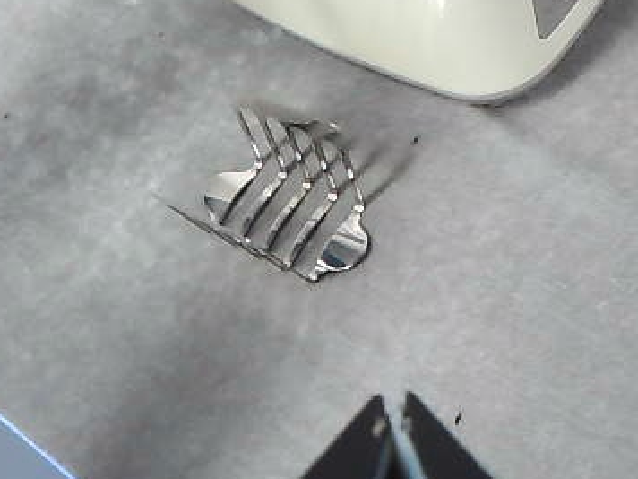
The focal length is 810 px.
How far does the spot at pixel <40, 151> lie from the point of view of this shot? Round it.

approx. 0.56 m

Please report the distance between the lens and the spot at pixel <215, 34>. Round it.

approx. 0.55 m

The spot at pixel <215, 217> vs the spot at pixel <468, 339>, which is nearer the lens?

the spot at pixel <468, 339>

